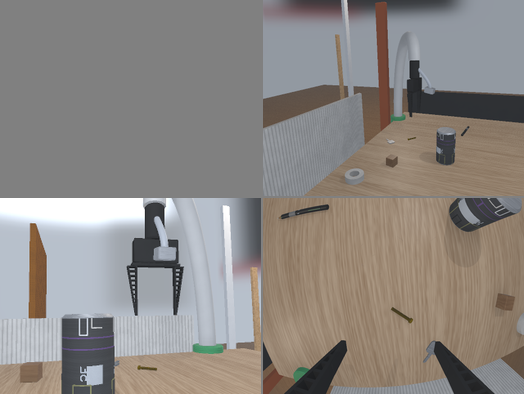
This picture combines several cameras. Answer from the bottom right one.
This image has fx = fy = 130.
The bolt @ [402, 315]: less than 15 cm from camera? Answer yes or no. no
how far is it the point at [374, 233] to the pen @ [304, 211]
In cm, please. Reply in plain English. That's roughly 15.1 cm.
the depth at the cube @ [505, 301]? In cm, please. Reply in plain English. I'd say 20.2 cm.
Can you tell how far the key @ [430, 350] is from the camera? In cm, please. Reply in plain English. Somewhere near 24.0 cm.
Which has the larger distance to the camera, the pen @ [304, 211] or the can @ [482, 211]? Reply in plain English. It would be the pen.
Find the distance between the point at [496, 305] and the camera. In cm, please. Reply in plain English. I'd say 22.7 cm.
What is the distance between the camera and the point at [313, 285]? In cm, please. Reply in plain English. 21.4 cm or so.
